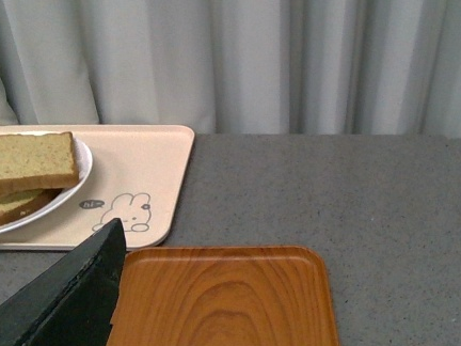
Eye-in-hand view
I need to move sideways to line up with the orange tray at (236,315), and the move is 1.1 inches to the left.
The up/down offset of the orange tray at (236,315) from the tool axis, in the gripper's own frame, is 11.1 inches down.
The approach-axis offset between the TCP and the orange tray at (236,315) is 7.3 inches.
